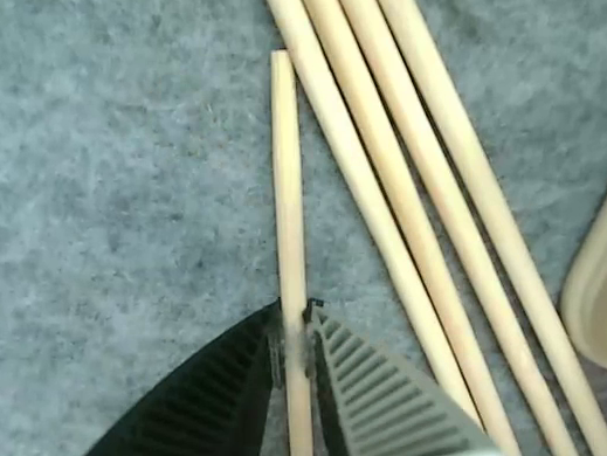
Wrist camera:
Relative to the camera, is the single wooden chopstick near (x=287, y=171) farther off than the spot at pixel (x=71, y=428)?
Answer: no
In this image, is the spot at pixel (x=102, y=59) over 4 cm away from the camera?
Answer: yes
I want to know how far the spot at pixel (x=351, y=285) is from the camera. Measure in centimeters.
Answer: Maybe 11.7 cm.
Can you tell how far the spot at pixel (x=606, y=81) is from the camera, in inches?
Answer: It's about 4.0 in away.
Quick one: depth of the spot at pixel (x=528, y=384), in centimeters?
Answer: Roughly 12.1 cm from the viewpoint.
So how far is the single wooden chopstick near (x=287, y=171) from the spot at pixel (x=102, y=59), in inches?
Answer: roughly 1.6 in
